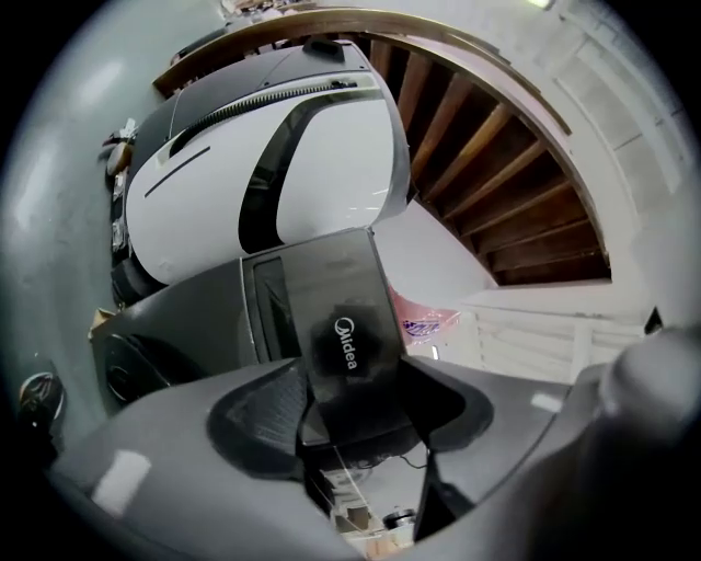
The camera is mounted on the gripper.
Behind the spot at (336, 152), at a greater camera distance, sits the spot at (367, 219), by 7.1 inches.
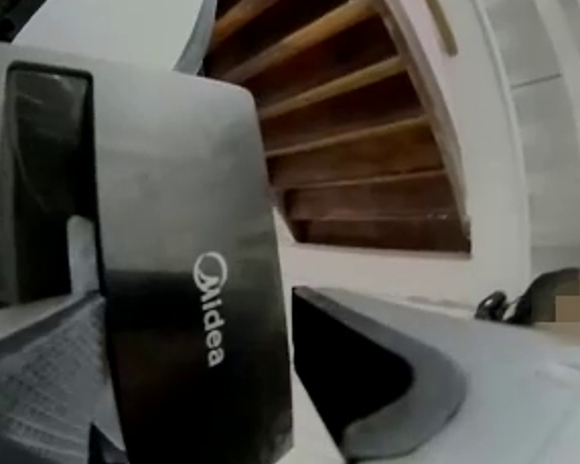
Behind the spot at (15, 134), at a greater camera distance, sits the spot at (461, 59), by 46.8 inches.
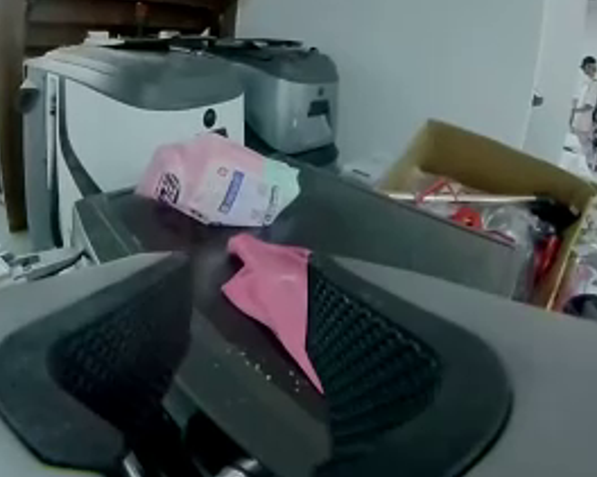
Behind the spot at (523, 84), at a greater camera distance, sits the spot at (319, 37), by 14.3 inches.
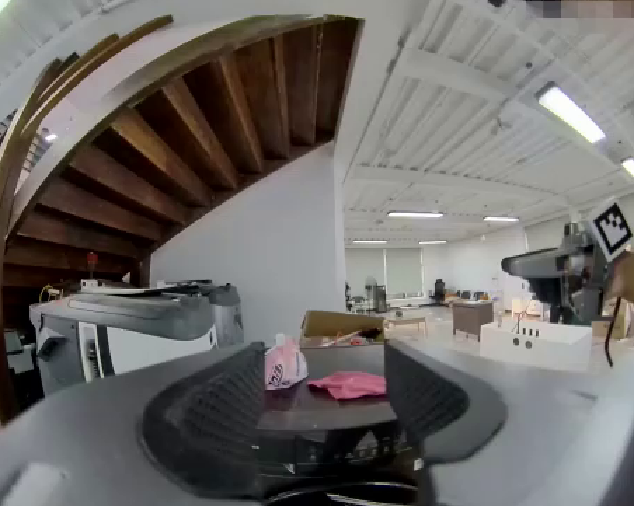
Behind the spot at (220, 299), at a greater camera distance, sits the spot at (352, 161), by 30.9 inches.
